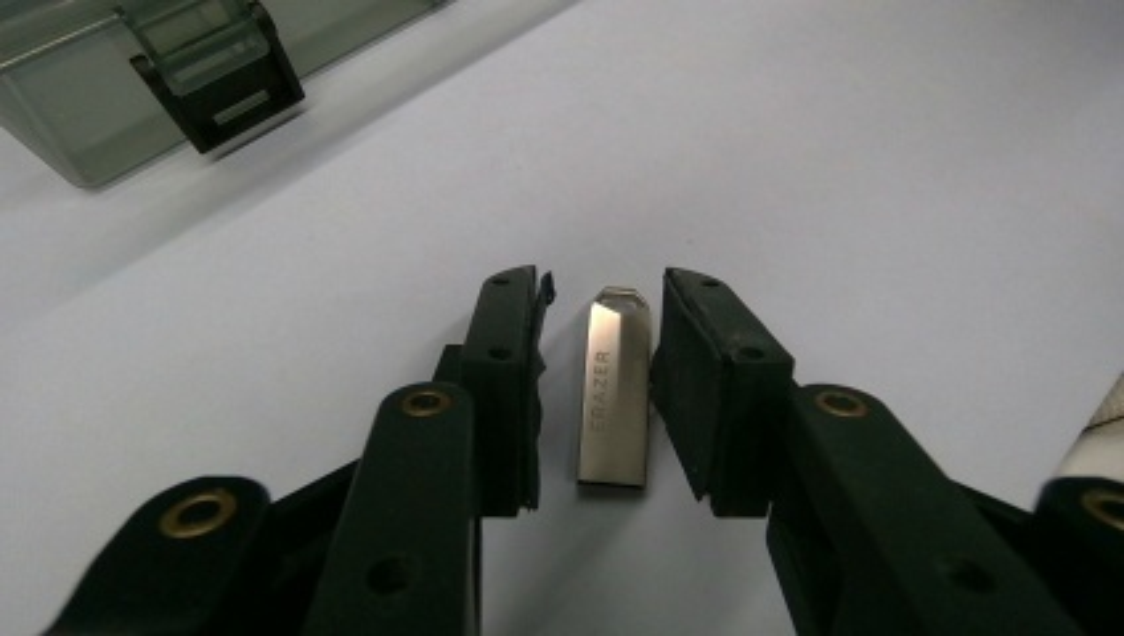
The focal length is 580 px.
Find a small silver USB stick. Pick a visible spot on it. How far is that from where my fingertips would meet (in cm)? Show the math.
Where the fingertips would meet: at (613, 328), depth ≈ 11.2 cm
Small silver USB stick: at (613, 390), depth ≈ 10.7 cm
Ahead = object depth - fingertip depth = 10.7 - 11.2 = -0.5 cm
Right of the fingertips ≈ 0.0 cm
Down from the fingertips ≈ 1.2 cm
Straight-line distance = √(ahead² + right² + down²) = √((-0.5)² + 0.0² + 1.2²) = 1.3 cm
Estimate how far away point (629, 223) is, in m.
0.128
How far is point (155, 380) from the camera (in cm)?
10.9
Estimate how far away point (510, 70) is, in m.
0.147
